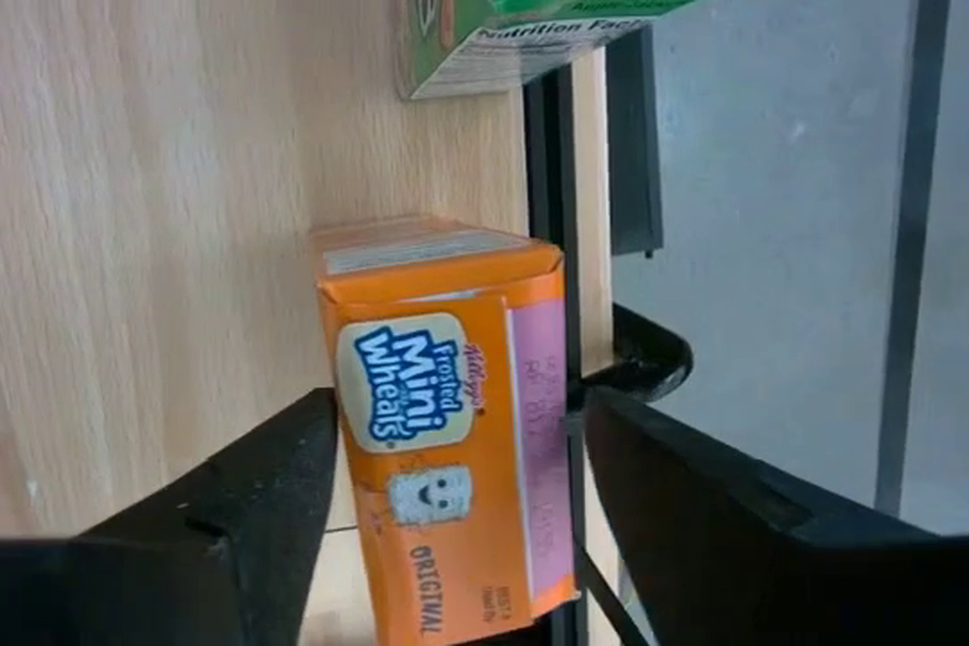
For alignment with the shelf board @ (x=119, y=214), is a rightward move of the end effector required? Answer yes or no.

no

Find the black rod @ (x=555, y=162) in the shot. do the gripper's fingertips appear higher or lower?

lower

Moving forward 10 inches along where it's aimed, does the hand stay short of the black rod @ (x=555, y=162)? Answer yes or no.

no

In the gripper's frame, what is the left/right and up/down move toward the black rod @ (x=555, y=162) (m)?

0.045 meters right / 0.031 meters up

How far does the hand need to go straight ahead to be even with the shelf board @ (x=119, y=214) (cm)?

approx. 10.2 centimeters

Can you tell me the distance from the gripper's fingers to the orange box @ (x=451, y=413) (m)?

approx. 0.010 meters

